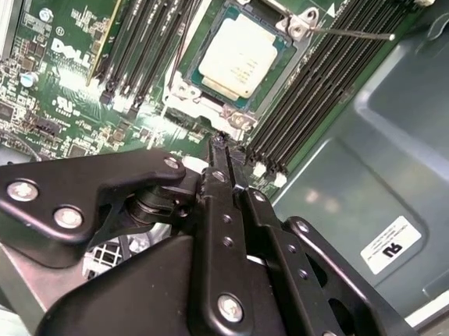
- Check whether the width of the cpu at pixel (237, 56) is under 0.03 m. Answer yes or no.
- No.
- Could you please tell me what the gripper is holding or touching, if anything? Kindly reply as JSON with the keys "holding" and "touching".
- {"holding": null, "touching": "unclear"}
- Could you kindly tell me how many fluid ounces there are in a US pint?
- There are 16 US fluid ounces in one US pint.
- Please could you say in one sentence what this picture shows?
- The picture shows a black gripper over a green computer motherboard with a processor and memory slots.
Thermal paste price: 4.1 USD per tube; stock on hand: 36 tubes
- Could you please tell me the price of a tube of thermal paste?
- 4.1 USD per tube
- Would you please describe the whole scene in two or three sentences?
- A black mechanical gripper reaches in from the bottom of the view towards a green circuit board. The board has a processor in its socket, with rows of dark memory slots on both sides. To the right is a smooth grey surface with a white label on it.
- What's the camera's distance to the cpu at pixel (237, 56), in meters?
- Looking through the camera, the cpu at pixel (237, 56) is about 0.203 m away.
